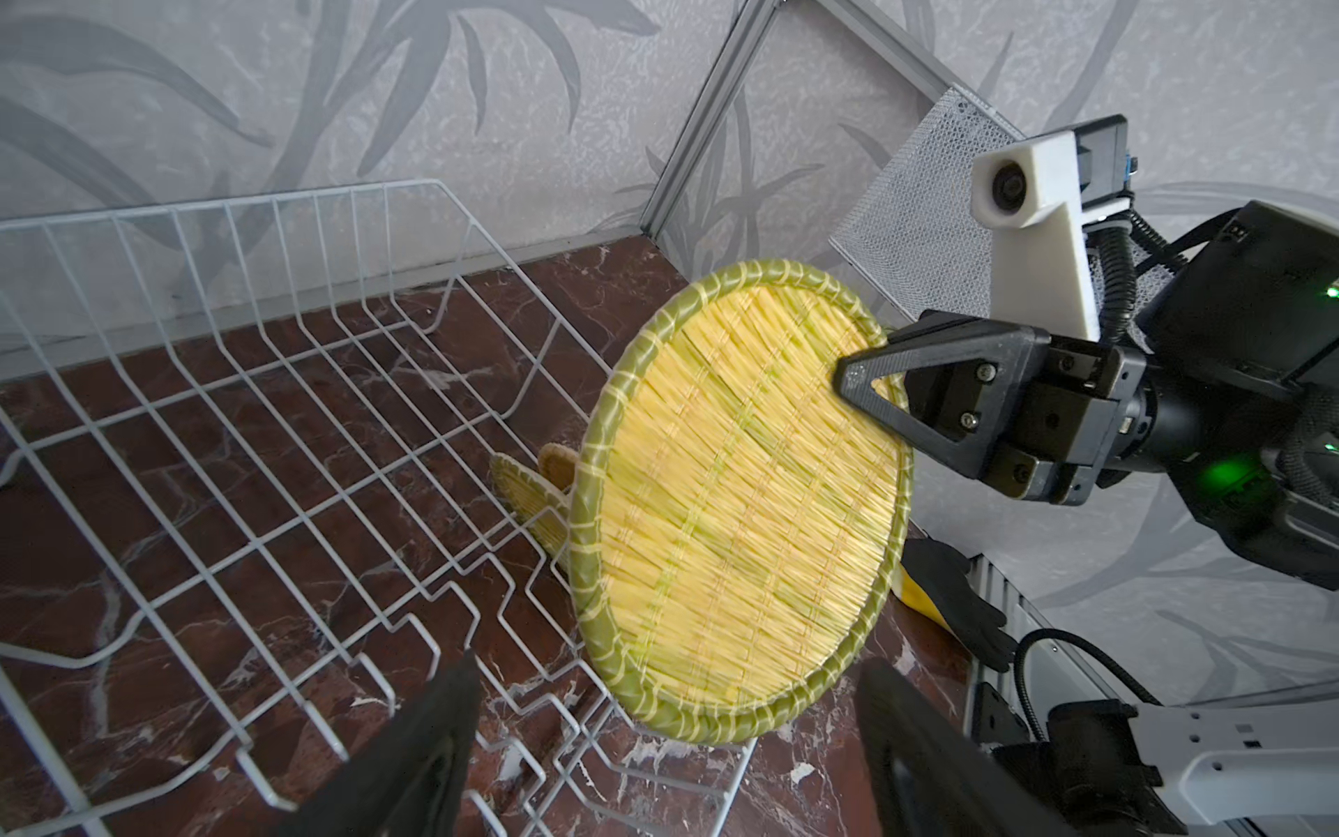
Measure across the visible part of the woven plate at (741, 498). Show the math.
Real span ≈ 17.5 cm
Edges: (693, 741), (789, 262)
Span in the image = √((789 - 693)² + (741 - 262)²) = 489 px
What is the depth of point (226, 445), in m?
0.323
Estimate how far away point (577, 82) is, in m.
0.512
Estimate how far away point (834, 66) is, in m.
0.608
